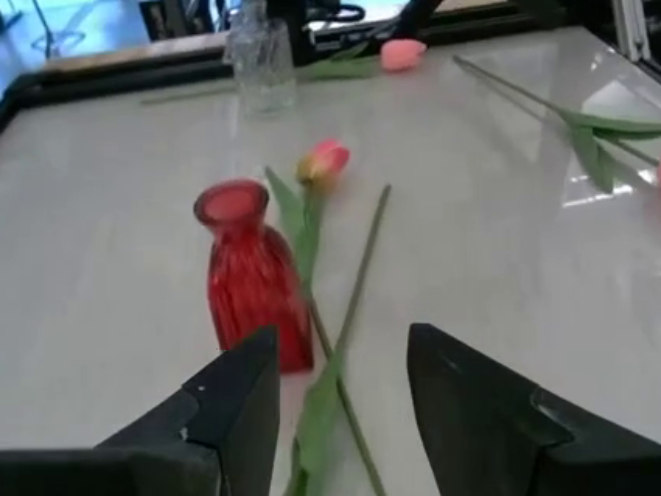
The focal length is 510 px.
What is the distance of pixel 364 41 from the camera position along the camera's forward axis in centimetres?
62.3

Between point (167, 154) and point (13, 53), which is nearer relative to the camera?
point (167, 154)

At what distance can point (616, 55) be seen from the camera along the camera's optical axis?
0.567 meters

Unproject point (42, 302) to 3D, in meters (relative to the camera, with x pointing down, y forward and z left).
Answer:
(0.041, 0.364, 0.218)

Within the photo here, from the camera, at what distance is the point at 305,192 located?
0.425 metres

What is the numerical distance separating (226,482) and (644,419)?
0.268 meters

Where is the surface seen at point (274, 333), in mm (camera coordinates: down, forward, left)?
(17, 101, 12)

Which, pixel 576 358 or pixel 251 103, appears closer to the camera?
pixel 576 358

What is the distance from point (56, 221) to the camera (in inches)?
17.34

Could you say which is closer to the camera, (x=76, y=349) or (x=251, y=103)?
(x=76, y=349)

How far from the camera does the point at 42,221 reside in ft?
1.453

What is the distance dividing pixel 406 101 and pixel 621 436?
50.7cm

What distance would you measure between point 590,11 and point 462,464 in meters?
0.689

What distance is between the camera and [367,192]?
42.5 centimetres

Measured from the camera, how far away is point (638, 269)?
1.095ft

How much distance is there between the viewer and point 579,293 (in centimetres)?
32.4

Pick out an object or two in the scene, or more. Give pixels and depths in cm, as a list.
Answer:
- red vase [254, 280]: 26.1 cm

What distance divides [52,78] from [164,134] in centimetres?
25.6
